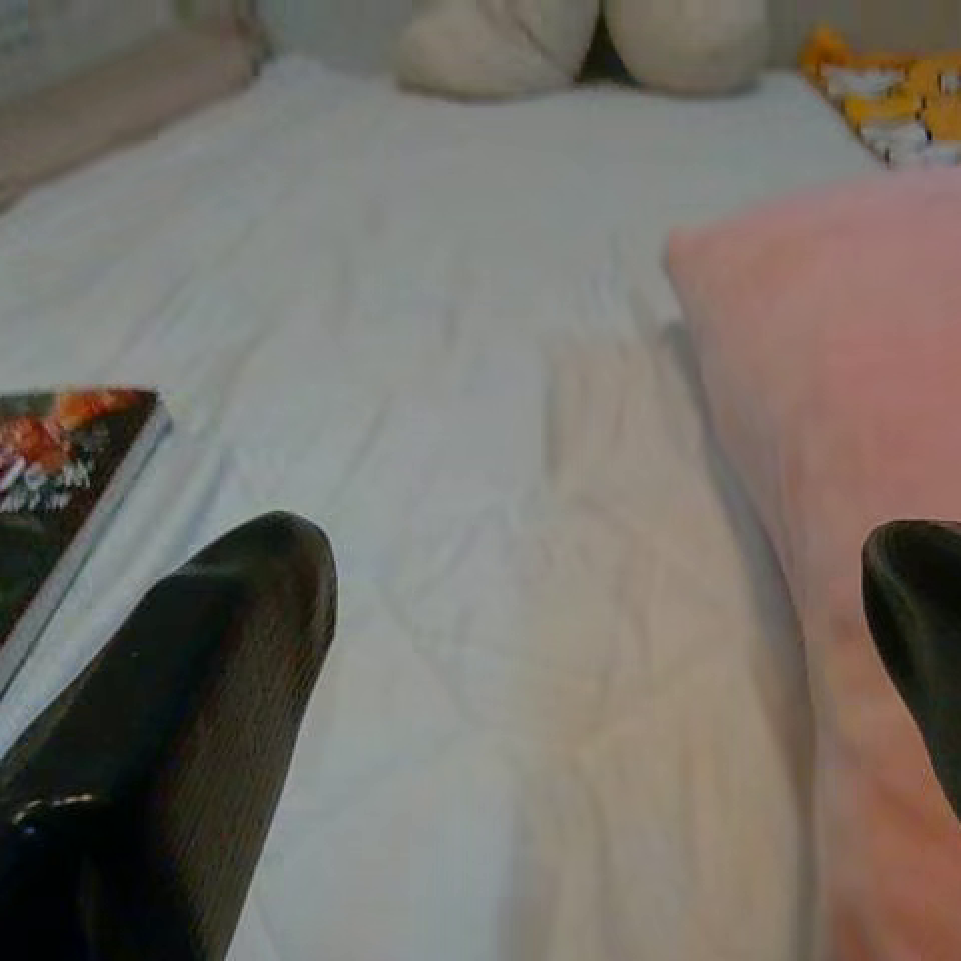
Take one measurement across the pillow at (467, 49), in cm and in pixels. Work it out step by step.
Real span ≈ 24.8 cm
Edge pixels: (399, 49), (587, 49)
Span in pixels = 587 - 399 = 188 px
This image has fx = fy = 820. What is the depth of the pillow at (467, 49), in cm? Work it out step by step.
Depth = focal length · real span / span in pixels = 820 · 24.8 / 188 = 108.2 cm
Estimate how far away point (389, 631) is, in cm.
33.1
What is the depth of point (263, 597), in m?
0.078
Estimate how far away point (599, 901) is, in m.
0.253
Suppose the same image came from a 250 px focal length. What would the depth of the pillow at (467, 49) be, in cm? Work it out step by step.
Depth = focal length · real span / span in pixels = 250 · 24.8 / 188 = 33.0 cm
